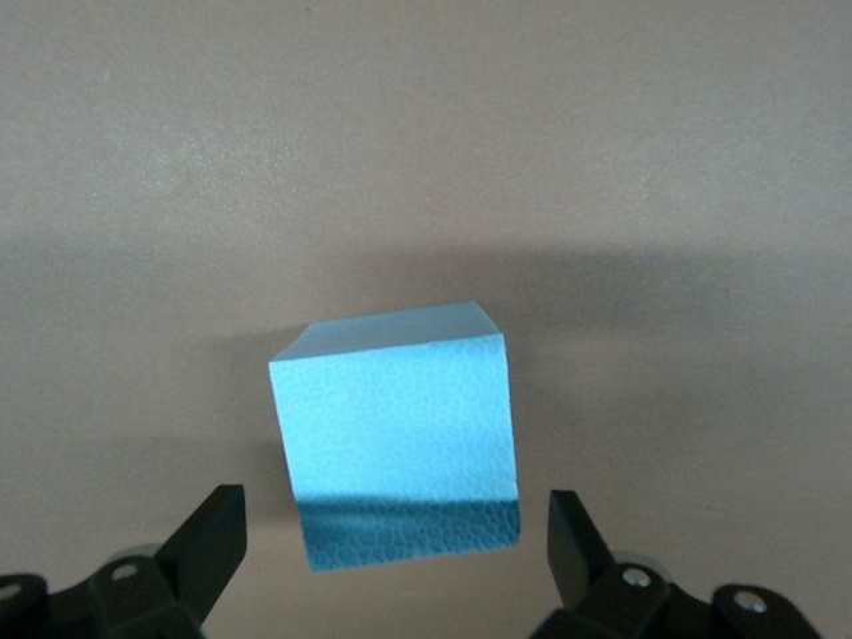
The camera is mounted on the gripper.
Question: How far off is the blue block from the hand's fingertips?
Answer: 0.061 meters

